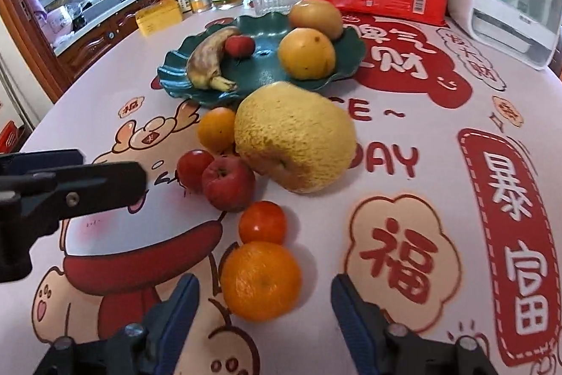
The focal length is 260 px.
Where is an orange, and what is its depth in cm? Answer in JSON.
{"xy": [260, 273], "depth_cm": 11.5}
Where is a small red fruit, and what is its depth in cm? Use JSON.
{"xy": [191, 164], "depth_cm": 17.2}
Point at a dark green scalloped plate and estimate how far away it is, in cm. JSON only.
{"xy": [258, 71], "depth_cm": 25.0}
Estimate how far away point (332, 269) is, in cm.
14.4
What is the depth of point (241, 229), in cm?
14.6
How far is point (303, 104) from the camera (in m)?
0.123
